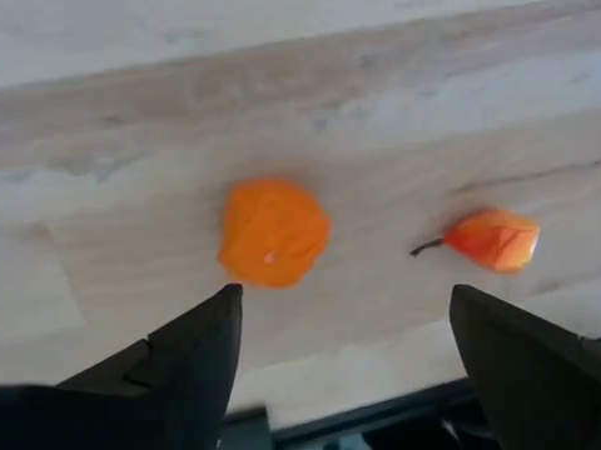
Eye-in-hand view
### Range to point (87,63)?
roughly 0.133 m

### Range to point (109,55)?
roughly 0.133 m

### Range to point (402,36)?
roughly 0.149 m

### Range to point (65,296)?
roughly 0.161 m

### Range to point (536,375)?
roughly 0.070 m

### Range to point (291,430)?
roughly 0.214 m

